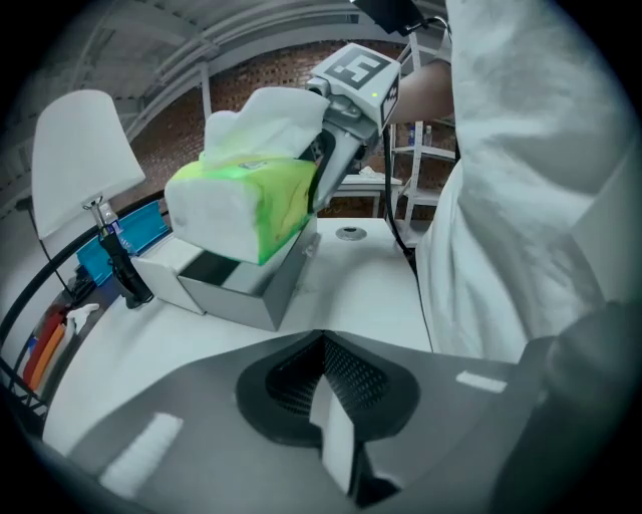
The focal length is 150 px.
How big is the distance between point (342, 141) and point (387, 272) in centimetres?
18.1

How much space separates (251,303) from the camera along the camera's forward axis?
120mm

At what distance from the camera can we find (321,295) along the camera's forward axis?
0.185 meters

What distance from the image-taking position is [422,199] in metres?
1.149

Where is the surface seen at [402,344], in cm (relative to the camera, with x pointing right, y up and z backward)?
(7.9, -8.6, -12.4)

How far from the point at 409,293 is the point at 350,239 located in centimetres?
15.7

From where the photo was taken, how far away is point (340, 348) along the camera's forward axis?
82mm

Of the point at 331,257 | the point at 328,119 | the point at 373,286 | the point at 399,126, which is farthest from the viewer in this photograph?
the point at 399,126

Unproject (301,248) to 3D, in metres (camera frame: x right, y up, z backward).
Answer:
(-0.028, 0.011, -0.210)

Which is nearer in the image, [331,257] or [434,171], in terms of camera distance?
[331,257]

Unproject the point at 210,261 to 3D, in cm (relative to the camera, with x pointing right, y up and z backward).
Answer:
(-15.0, -0.7, -17.8)

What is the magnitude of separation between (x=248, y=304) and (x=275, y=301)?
2.5cm

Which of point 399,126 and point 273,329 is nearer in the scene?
point 273,329

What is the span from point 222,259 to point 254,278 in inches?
2.23

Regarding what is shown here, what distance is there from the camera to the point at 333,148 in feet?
0.454

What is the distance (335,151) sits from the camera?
138mm

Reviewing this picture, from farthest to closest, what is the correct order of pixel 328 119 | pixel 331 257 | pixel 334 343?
1. pixel 331 257
2. pixel 328 119
3. pixel 334 343

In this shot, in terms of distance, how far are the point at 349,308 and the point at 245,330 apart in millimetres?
120

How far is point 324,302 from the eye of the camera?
17.6 cm

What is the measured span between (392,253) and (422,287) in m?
0.094

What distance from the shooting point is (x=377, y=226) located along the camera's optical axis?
350 millimetres

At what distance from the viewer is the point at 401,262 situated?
230 mm

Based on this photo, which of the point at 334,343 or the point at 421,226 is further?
the point at 421,226
